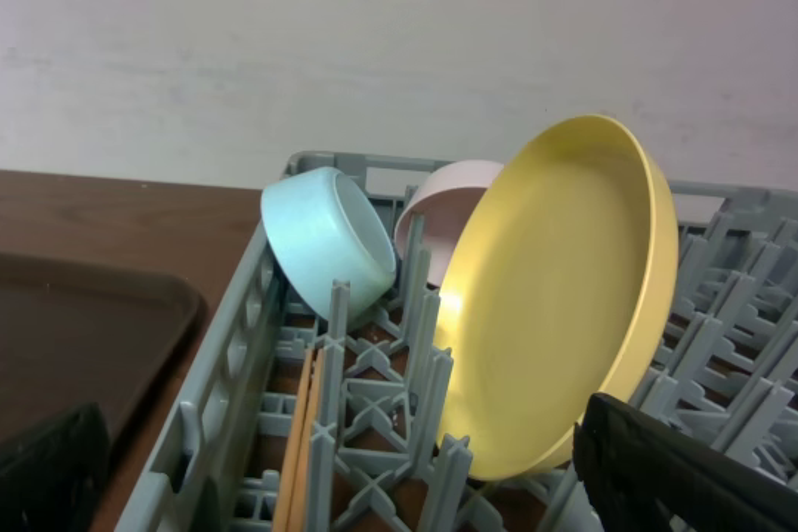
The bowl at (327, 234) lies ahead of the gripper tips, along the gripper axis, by 21.0 cm.
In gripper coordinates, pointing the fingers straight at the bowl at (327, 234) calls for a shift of 0.6 cm left and 3.7 cm down.
